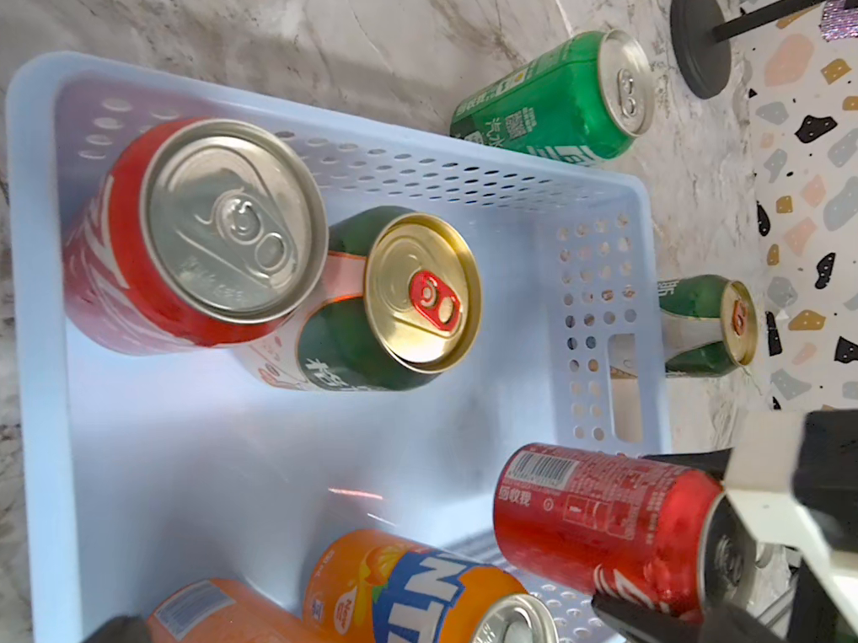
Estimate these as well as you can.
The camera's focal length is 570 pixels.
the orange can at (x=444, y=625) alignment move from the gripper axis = right by 0.7 cm; down by 10.2 cm
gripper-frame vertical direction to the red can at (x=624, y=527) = down
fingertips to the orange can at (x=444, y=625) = 12.8 cm
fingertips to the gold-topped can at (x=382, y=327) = 10.7 cm
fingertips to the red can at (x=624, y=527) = 17.1 cm
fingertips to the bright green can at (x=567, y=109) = 26.5 cm
